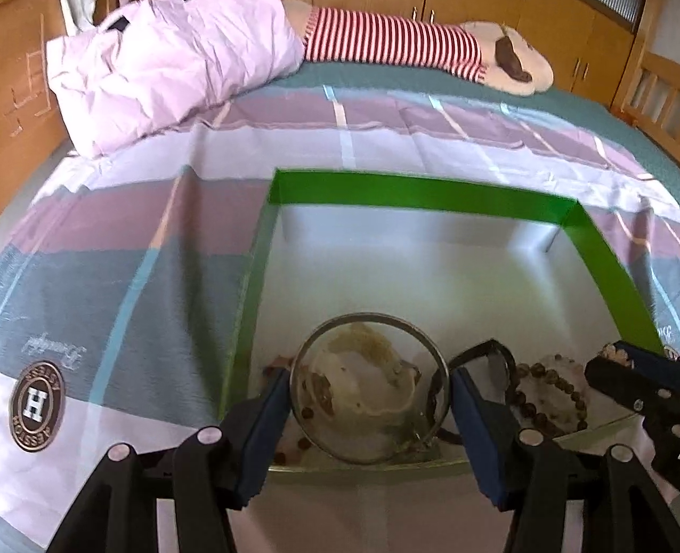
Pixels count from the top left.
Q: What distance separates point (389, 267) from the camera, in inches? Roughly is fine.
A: 11 in.
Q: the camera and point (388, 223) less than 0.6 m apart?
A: Yes.
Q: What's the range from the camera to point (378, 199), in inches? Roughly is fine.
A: 10 in.
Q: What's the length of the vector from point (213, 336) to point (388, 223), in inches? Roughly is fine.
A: 7 in.
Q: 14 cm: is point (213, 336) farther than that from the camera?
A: Yes.
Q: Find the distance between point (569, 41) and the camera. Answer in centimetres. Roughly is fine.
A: 84 cm.
